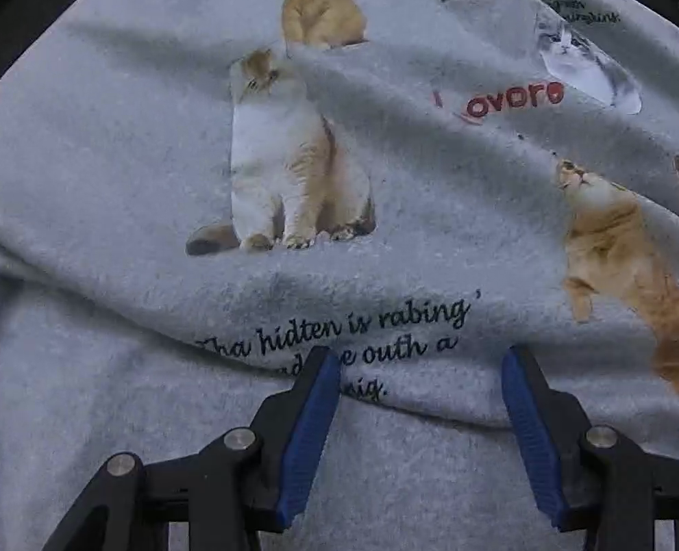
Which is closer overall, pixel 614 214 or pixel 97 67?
pixel 614 214

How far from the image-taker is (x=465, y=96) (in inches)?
5.20

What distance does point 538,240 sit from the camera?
0.12 meters

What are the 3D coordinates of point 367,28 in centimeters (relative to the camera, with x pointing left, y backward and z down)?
(-0.7, -14.5, -9.5)

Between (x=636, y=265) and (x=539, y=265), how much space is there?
0.03 meters

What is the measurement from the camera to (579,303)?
4.18 inches

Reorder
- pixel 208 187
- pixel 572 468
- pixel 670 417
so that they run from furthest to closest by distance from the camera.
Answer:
1. pixel 208 187
2. pixel 670 417
3. pixel 572 468

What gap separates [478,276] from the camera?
0.11 m

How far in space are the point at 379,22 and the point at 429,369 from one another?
0.427ft

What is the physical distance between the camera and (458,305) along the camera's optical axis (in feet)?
0.36

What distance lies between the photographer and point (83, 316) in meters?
0.12

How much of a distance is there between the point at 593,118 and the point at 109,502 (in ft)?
0.57

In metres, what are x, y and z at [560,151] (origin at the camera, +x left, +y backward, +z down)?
(-0.074, -0.125, -0.042)

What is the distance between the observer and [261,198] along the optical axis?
0.423ft

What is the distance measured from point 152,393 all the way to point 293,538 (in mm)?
57

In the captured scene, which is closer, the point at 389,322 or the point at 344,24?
the point at 389,322

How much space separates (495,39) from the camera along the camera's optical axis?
140mm

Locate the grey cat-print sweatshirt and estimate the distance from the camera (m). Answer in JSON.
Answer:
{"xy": [419, 189], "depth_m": 0.125}
